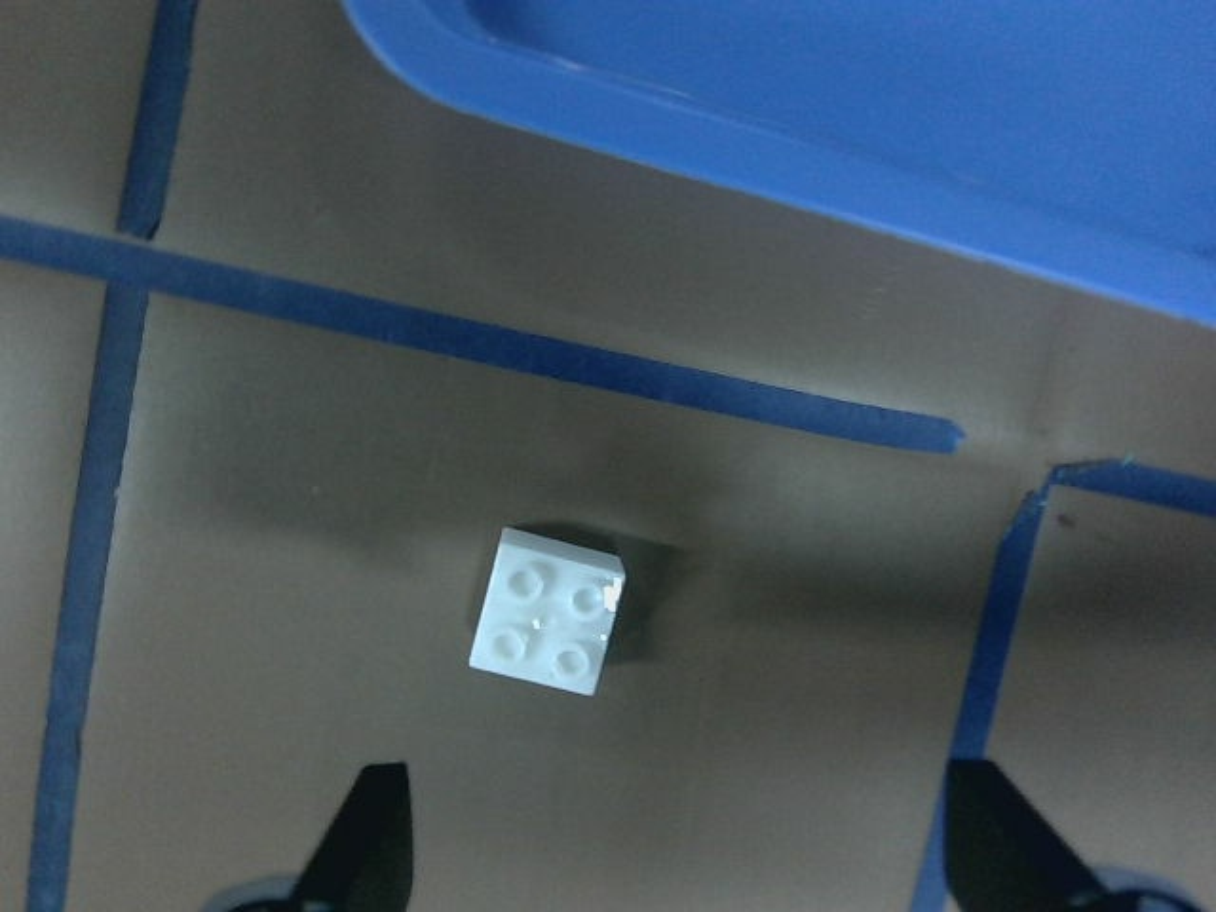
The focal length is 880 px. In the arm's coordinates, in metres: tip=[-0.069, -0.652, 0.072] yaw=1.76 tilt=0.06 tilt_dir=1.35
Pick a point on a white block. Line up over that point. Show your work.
White block: pixel (555, 589)
Where the gripper would land: (645, 640)
Offset right in the image ~ -0.023 m
Offset up in the image ~ 0.019 m
Image right, in the arm's axes = (cos(yaw), sin(yaw)) = (cos(1.76), sin(1.76)) = (-0.188, 0.982)
Image up, in the arm's axes = (-sin(yaw), cos(yaw)) = (-0.982, -0.188)
Move = offset right * image right + offset up * image up = -0.023 * (-0.188, 0.982) + 0.019 * (-0.982, -0.188) = (-0.014, -0.026) m
New position = tip + move = (-0.069, -0.652) + (-0.014, -0.026) = (-0.083, -0.678) m
Length of the move = sqrt((-0.014)**2 + (-0.026)**2) = 0.030 m
Lined up before the move (within 0.02 m)? 0.030 >= 0.02, so no
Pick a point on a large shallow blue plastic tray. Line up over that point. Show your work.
Large shallow blue plastic tray: pixel (1023, 133)
Where the gripper would land: (645, 640)
Offset right in the image ~ 0.098 m
Offset up in the image ~ 0.131 m
Image right, in the arm's axes = (cos(yaw), sin(yaw)) = (cos(1.76), sin(1.76)) = (-0.188, 0.982)
Image up, in the arm's axes = (-sin(yaw), cos(yaw)) = (-0.982, -0.188)
Move = offset right * image right + offset up * image up = 0.098 * (-0.188, 0.982) + 0.131 * (-0.982, -0.188) = (-0.147, 0.072) m
New position = tip + move = (-0.069, -0.652) + (-0.147, 0.072) = (-0.216, -0.580) m
Length of the move = sqrt((-0.147)**2 + 0.072**2) = 0.164 m
Lined up before the move (within 0.02 m)? 0.164 >= 0.02, so no
